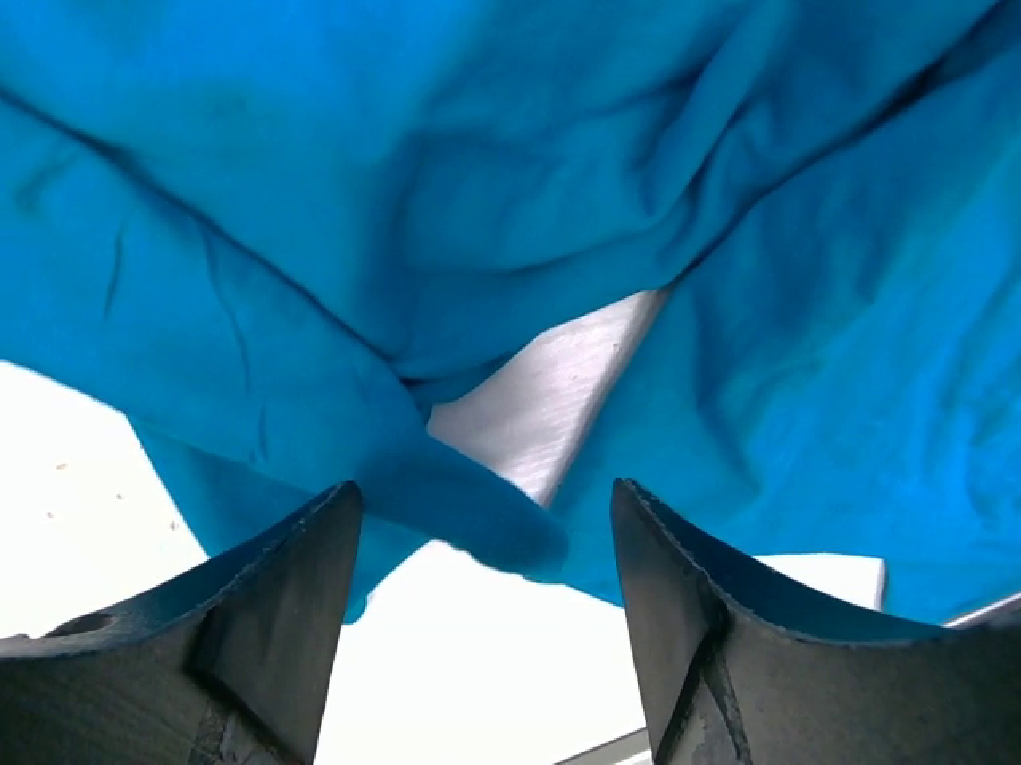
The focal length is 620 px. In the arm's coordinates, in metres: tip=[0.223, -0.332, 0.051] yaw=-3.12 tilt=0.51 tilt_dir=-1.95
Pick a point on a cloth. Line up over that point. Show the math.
Cloth: pixel (292, 219)
Where the gripper would land: (476, 462)
Error right in the picture: about -0.039 m
Error up in the picture: about 0.062 m
Picture right, in the arm's axes = (cos(yaw), sin(yaw)) = (cos(-3.12), sin(-3.12)) = (-1.000, -0.022)
Picture up, in the arm's axes = (-sin(yaw), cos(yaw)) = (0.022, -1.000)
Move = error right * picture right + error up * picture up = -0.039 * (-1.000, -0.022) + 0.062 * (0.022, -1.000) = (0.040, -0.061) m
New position = tip + move = (0.223, -0.332) + (0.040, -0.061) = (0.263, -0.393) m
Length of the move = sqrt(0.040^2 + (-0.061)^2) = 0.073 m
Lined up before moving (within 0.02 m)? 0.073 >= 0.02, so no
